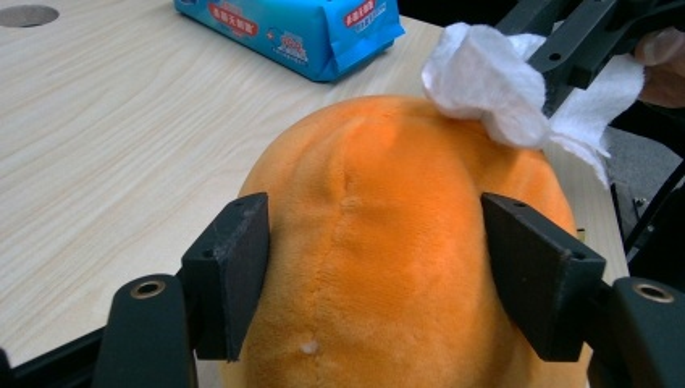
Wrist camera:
Input: How far back from pixel [23, 181] is pixel [312, 73] along the optical axis?
[a] 0.096 metres [b] 0.060 metres
Output: a
Input: How far away from the viewer does pixel [469, 238] sit?
[a] 0.084 metres [b] 0.140 metres [c] 0.050 metres
Output: a
Input: Check if pixel [160, 291] is closer to camera than pixel [50, 235].
[a] Yes [b] No
Output: a
Input: Can you tell how far pixel [472, 99] is from the camera?
[a] 0.019 metres [b] 0.054 metres [c] 0.032 metres [d] 0.092 metres
Output: d
Input: 0.034 metres — is pixel [346, 236] closer than that to the camera?
[a] Yes [b] No
Output: b
